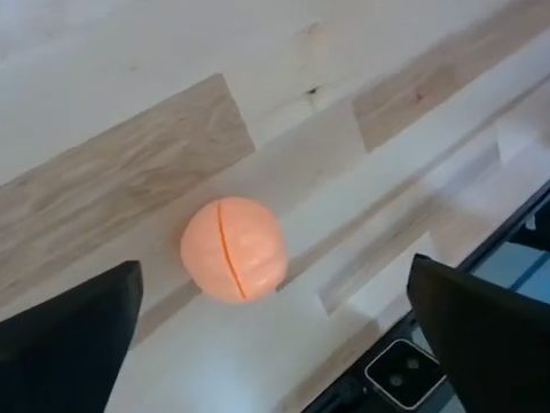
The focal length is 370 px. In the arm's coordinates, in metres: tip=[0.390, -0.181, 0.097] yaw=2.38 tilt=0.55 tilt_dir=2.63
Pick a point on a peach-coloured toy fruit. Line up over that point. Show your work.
Peach-coloured toy fruit: at (233, 250)
Going straight down, the gripper lands at: (161, 212)
Error right in the picture ≈ 0.017 m
Error up in the picture ≈ -0.012 m
Picture right, in the arm's axes = (cos(yaw), sin(yaw)) = (cos(2.38), sin(2.38)) = (-0.724, 0.690)
Picture up, in the arm's axes = (-sin(yaw), cos(yaw)) = (-0.690, -0.724)
Move = error right × picture right + error up × picture up = 0.017 × (-0.724, 0.690) + (-0.012) × (-0.690, -0.724) = (-0.004, 0.020) m
New position = tip + move = (0.390, -0.181) + (-0.004, 0.020) = (0.386, -0.161) m
Length of the move = √((-0.004)² + 0.020²) = 0.02040 m
Lined up before the move (within 0.02 m)? 0.02040 ≥ 0.02, so no
